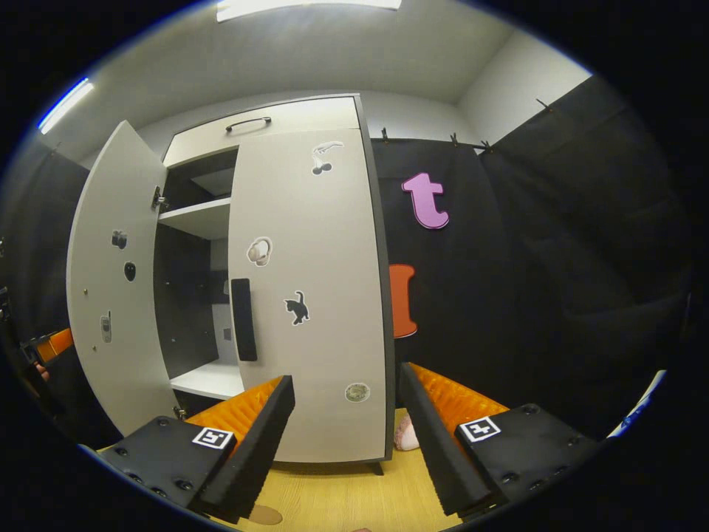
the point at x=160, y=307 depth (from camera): 414 mm
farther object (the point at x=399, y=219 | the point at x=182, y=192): the point at x=399, y=219
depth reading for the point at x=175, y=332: 458 mm
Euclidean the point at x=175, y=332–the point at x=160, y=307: 96 mm
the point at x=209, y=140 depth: 432 mm
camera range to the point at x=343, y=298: 372 mm
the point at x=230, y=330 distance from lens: 671 mm
